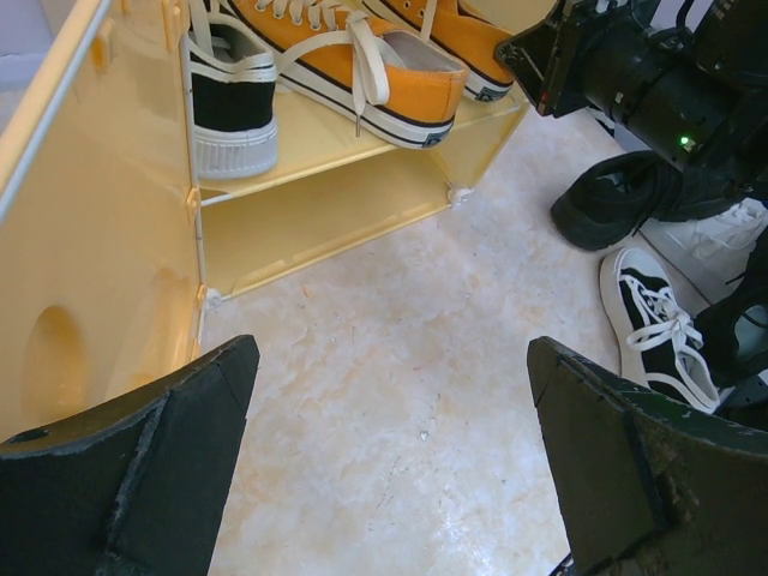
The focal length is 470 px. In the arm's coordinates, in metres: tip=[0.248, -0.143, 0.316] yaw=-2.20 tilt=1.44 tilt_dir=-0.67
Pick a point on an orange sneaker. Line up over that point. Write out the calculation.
Orange sneaker: at (449, 23)
Where the gripper would land: (308, 493)
Gap right in the picture ≈ 0.073 m
Gap up in the picture ≈ 0.372 m
Picture right, in the arm's axes = (cos(yaw), sin(yaw)) = (cos(-2.20), sin(-2.20)) = (-0.589, -0.808)
Picture up, in the arm's axes = (-sin(yaw), cos(yaw)) = (0.808, -0.589)
Move = gap right × picture right + gap up × picture up = 0.073 × (-0.589, -0.808) + 0.372 × (0.808, -0.589) = (0.258, -0.278) m
New position = tip + move = (0.248, -0.143) + (0.258, -0.278) = (0.506, -0.421) m
Length of the move = √(0.258² + (-0.278)²) = 0.379 m
Already lined up (within 0.02 m)? 0.379 ≥ 0.02, so no
